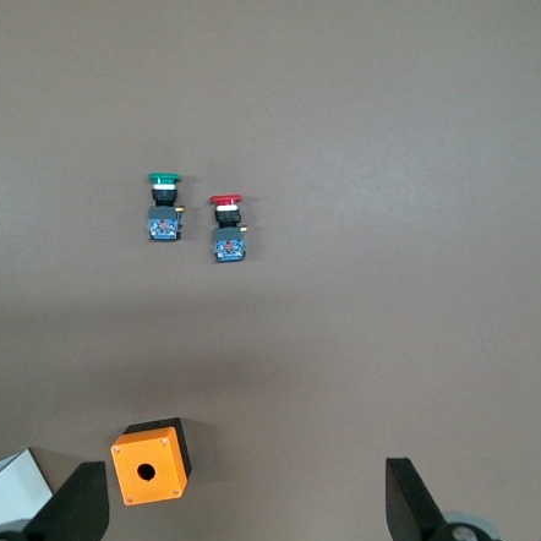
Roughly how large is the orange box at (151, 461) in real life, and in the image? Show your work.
Real span ≈ 9.4 cm
Edge pixels: (144, 424), (159, 499)
Span in pixels = √((159 - 144)² + (499 - 424)²) = 76 px
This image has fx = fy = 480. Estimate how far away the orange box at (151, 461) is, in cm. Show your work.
Distance = focal length · real span / span in pixels = 480 · 9.4 / 76 = 59.4 cm
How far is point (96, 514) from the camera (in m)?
0.141
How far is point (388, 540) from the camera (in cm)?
63.8
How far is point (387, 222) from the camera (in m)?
0.582
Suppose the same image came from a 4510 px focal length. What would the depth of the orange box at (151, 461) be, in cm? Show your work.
Distance = focal length · real span / span in pixels = 4510 · 9.4 / 76 = 557.8 cm
